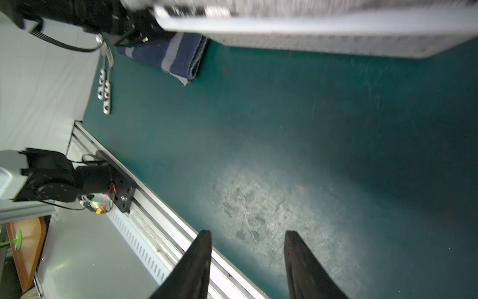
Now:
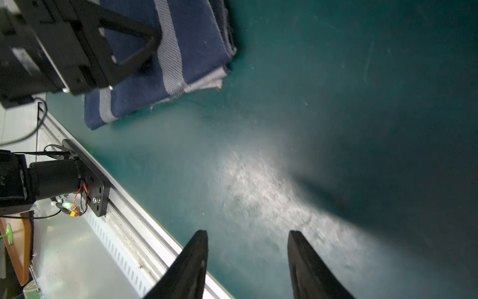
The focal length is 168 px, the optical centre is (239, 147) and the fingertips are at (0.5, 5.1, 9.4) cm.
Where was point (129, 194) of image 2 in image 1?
[153, 193]
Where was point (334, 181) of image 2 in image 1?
[298, 174]
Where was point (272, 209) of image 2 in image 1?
[261, 195]
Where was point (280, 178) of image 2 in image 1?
[266, 174]
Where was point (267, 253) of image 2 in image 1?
[257, 225]
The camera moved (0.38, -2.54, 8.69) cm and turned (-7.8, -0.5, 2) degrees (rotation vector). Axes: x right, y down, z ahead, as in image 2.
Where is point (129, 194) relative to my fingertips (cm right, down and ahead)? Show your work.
Same point in image 1: (153, 193)
Lens distortion: small
With the camera's turn undone = (153, 193) rotated by (7.8, 0.5, -2) degrees = (158, 172)
Shift in x = 158 - 129 = 29 px
Pixels from centre = 158 - 239 = -81 px
Depth = (focal length * move right - pixels from centre * move ahead) / shift = (168 * 0.38 - (-81) * 8.69) / 29 = (63.84 - (-703.89)) / 29 = 767.73 / 29 = 26.5 cm
Right of the camera ≈ -17.4 cm
Down from the camera ≈ 6.9 cm
From the fingertips = (right, down, depth) - fingertips = (-17.4, 6.9, 26.5) - (0.5, 5.1, 9.4) = (-17.9, 1.8, 17.1) cm
If I closed now, would that point be between the fingertips? no
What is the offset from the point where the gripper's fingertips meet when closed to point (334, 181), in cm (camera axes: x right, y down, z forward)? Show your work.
Same point in image 1: (298, 174)
Lens distortion: small
With the camera's turn undone = (298, 174) rotated by (7.8, 0.5, -2) degrees = (299, 149)
Shift in x = 299 - 334 = -35 px
Pixels from centre = 299 - 239 = 60 px
Depth = (focal length * move right - pixels from centre * move ahead) / shift = (168 * 0.38 - 60 * 8.69) / (-35) = (63.84 - 521.4) / (-35) = -457.56 / (-35) = 13.1 cm
Right of the camera ≈ 7.4 cm
Down from the camera ≈ 2.5 cm
From the fingertips = (right, down, depth) - fingertips = (7.4, 2.5, 13.1) - (0.5, 5.1, 9.4) = (6.9, -2.6, 3.7) cm
If I closed now, would that point be between the fingertips? no
